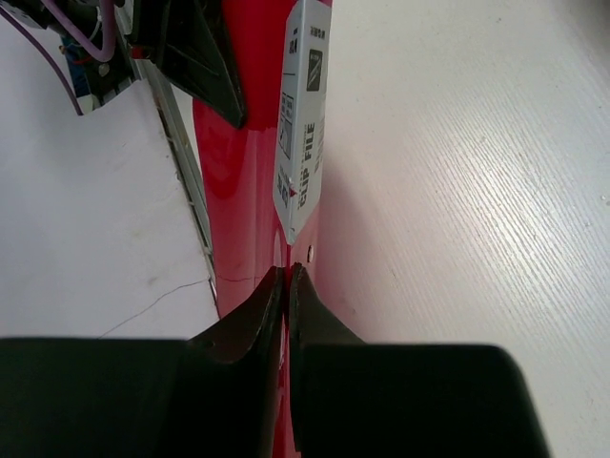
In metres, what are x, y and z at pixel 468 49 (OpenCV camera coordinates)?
(0.152, -0.173, 0.344)

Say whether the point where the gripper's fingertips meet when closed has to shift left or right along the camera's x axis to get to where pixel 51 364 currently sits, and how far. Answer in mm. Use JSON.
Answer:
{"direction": "left", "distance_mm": 16}

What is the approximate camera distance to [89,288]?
48.1 cm

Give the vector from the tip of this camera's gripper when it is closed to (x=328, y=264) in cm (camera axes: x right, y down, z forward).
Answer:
(2.9, 1.3, 21.9)

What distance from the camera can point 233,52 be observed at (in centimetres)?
24.7

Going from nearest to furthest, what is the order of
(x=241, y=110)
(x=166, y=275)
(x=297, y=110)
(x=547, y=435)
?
(x=297, y=110)
(x=241, y=110)
(x=547, y=435)
(x=166, y=275)

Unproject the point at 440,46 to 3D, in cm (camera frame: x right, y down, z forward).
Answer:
(13.0, -18.0, 35.4)

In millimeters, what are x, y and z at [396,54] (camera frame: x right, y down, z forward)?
(90, -179, 370)

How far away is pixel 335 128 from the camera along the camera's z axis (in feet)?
1.26

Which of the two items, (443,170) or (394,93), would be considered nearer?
(443,170)

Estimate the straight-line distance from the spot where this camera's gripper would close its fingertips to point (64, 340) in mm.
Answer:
116

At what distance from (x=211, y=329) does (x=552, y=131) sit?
339mm

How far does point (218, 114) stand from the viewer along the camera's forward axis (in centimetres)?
27.9

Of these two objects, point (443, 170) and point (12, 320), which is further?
point (12, 320)

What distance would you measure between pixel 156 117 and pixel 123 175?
8.6 centimetres

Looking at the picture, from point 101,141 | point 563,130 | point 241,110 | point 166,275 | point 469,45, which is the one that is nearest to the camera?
point 241,110

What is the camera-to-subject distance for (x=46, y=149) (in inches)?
21.58

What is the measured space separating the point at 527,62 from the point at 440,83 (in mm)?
73

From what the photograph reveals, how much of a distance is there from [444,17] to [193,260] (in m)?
0.36

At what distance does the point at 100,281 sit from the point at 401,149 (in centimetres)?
40.0

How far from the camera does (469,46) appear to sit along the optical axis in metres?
0.34

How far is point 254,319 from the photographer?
0.304 feet

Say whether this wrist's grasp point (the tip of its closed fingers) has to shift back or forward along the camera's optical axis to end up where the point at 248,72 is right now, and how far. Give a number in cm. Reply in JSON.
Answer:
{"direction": "forward", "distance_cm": 9.6}

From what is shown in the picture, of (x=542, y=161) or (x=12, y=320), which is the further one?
(x=12, y=320)

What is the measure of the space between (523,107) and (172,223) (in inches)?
14.95

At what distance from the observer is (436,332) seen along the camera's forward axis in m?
0.33

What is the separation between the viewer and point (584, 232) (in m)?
0.29
